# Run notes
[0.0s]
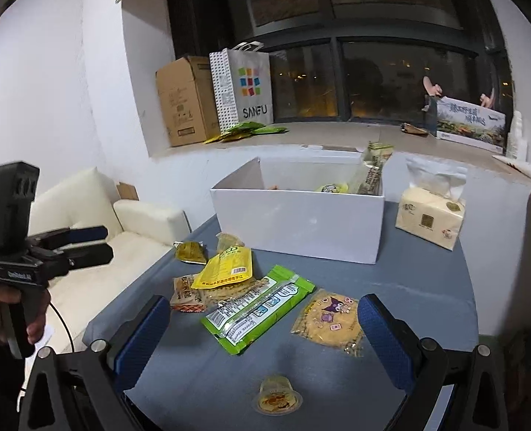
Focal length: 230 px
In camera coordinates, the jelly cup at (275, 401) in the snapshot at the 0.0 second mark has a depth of 153 millimetres.
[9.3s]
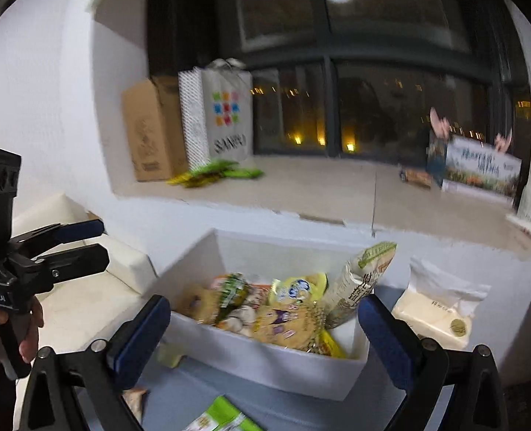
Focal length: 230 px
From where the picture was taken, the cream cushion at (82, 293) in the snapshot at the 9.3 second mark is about 736 millimetres away.
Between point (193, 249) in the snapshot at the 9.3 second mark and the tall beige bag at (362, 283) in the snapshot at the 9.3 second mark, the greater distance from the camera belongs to point (193, 249) in the snapshot at the 9.3 second mark.
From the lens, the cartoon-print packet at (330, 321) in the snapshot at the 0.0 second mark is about 231 millimetres away.
